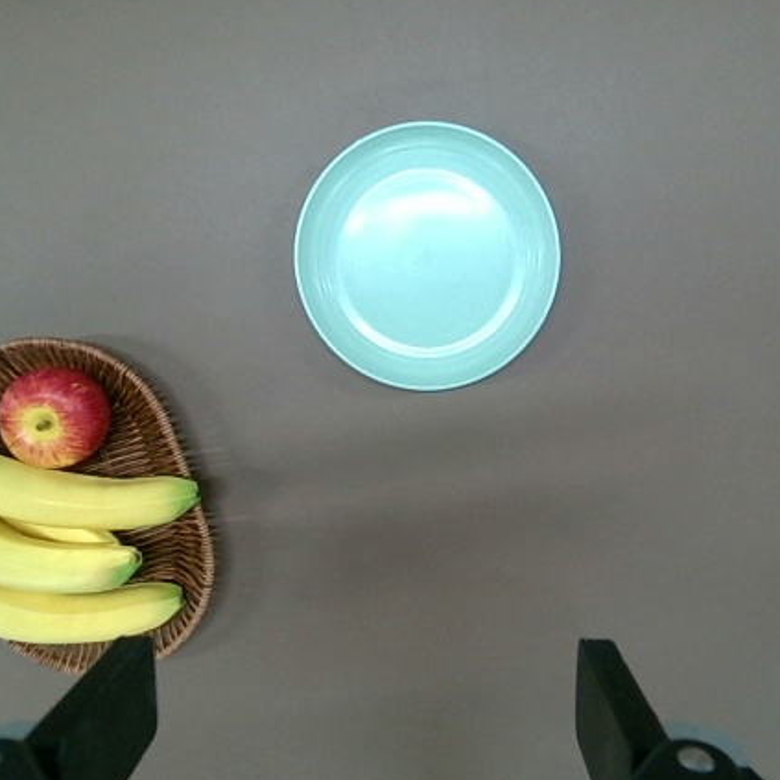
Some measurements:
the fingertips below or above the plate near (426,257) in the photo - below
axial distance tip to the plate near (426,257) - 39.7 centimeters
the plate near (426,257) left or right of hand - right
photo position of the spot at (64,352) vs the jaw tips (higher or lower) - higher
